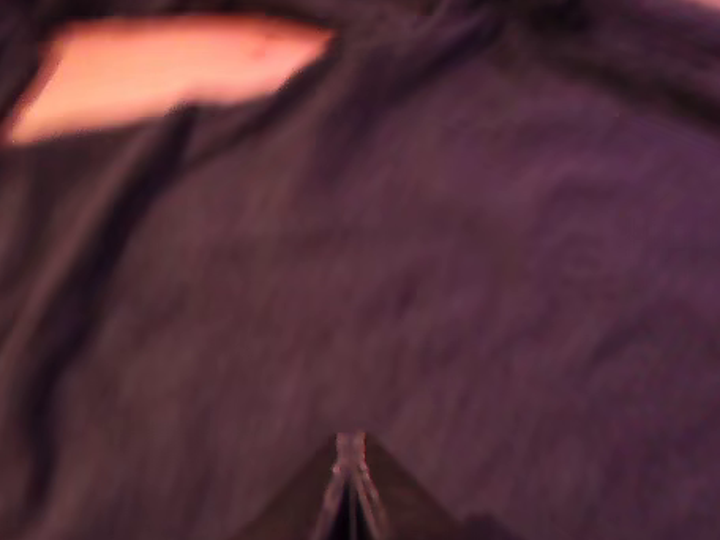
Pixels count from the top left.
The front-to-back separation from pixel x=87, y=438 back to the counter seen at x=166, y=65 is 15.1cm.
The estimated depth of pixel x=346, y=501 from the camera is 10.7cm.
Looking through the camera, pixel x=499, y=506 is about 22.9cm away.
The distance between the camera and pixel x=465, y=267 comes out to 30.1cm.
Pixel x=406, y=174 and the counter seen at x=166, y=65 sit about 14.2cm from each other.
From pixel x=499, y=506 to pixel x=362, y=245 it is 11.9cm.
The camera depth at pixel x=406, y=174 is 33.6cm.
